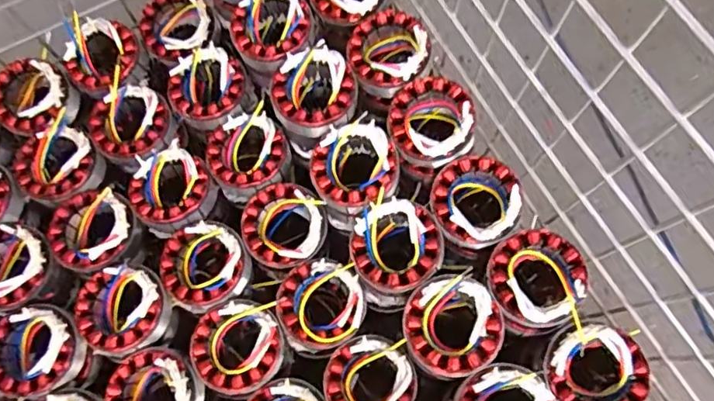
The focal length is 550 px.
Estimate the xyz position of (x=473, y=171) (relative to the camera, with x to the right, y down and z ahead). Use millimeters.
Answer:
(116, -29, 544)

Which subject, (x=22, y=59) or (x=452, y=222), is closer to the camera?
(x=452, y=222)

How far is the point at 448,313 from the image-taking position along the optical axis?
1.886 feet

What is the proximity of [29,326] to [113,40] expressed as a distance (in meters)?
0.319

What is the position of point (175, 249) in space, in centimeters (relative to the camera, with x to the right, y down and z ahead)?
(-18.7, 5.0, 56.4)

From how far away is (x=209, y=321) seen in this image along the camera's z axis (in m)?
0.538

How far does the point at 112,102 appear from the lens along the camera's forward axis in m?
0.601

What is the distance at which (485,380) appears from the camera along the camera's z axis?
47.7 cm

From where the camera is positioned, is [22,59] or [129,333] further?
[22,59]

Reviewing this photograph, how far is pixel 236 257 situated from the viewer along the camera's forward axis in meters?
0.540

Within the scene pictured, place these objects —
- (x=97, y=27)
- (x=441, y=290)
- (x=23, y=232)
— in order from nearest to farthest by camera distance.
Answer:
(x=441, y=290)
(x=23, y=232)
(x=97, y=27)

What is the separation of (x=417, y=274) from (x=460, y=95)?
0.182 m

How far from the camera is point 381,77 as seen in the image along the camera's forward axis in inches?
22.10

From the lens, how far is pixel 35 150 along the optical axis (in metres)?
0.595

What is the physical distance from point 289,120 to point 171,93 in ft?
0.500

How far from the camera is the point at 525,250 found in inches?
20.15

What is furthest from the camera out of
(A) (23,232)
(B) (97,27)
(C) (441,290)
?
(B) (97,27)

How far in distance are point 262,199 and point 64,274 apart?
23.0 cm

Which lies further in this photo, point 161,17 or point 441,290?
point 161,17

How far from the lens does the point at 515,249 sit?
50.5cm

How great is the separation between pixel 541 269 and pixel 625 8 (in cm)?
77.5

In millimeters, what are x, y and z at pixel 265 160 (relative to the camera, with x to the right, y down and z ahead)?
(-96, -42, 575)

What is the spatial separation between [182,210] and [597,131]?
775mm
